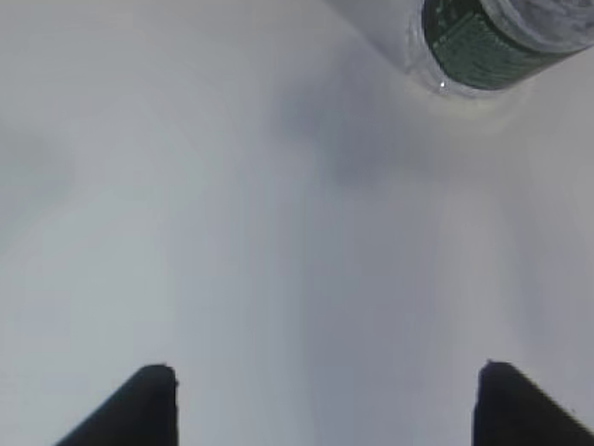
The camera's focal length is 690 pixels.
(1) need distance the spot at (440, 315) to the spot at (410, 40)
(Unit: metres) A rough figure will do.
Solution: Approx. 0.12 m.
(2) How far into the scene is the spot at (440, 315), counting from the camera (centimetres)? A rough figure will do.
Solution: Approx. 30 cm.
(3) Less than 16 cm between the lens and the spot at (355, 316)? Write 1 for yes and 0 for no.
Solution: 0
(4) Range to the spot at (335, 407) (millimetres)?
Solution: Approx. 294 mm.
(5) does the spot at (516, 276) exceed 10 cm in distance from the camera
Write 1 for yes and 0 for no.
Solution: 1
